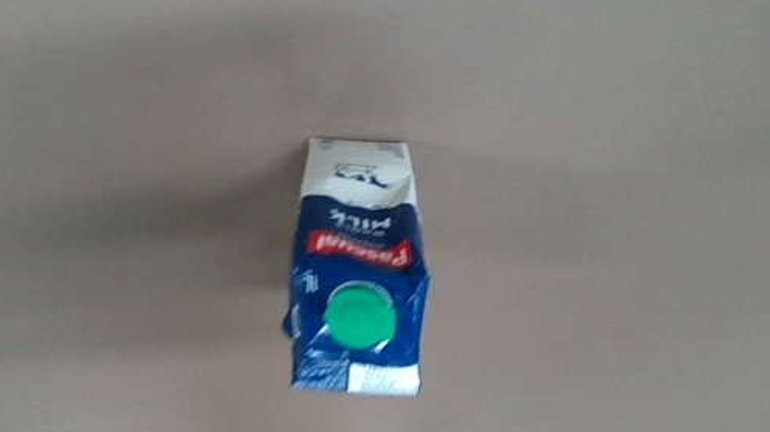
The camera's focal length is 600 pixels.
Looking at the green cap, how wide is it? 4cm
